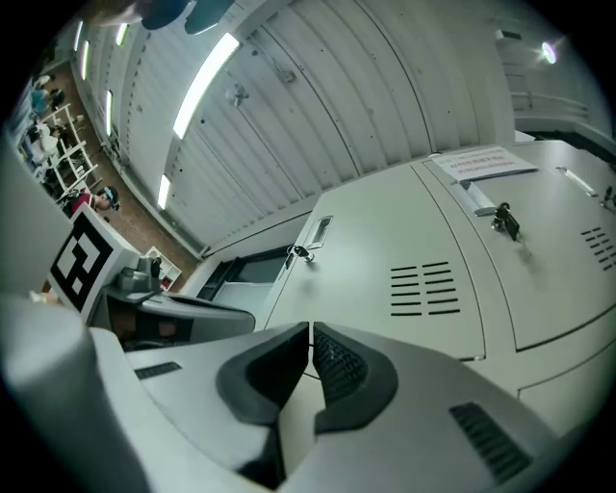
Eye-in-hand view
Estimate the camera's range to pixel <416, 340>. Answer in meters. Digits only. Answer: 0.098
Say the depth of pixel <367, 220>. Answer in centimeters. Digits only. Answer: 24.9
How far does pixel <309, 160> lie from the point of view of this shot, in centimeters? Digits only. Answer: 139.1
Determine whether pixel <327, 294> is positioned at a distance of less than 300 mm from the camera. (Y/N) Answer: Y.
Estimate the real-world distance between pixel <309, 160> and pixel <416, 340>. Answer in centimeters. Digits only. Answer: 164.9
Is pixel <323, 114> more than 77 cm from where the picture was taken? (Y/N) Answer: Y.
